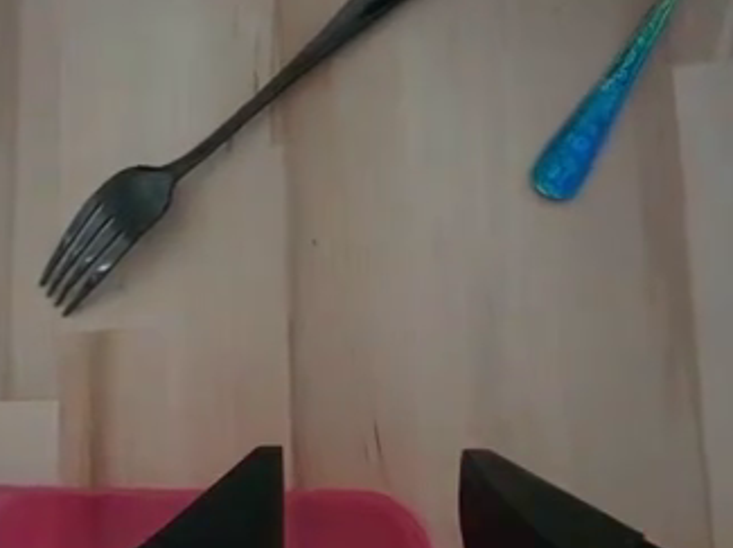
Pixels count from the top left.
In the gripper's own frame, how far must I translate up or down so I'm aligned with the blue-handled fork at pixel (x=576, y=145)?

up 40 millimetres

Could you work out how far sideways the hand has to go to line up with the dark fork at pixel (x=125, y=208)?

left 85 millimetres

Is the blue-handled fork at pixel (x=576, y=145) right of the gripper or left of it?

right

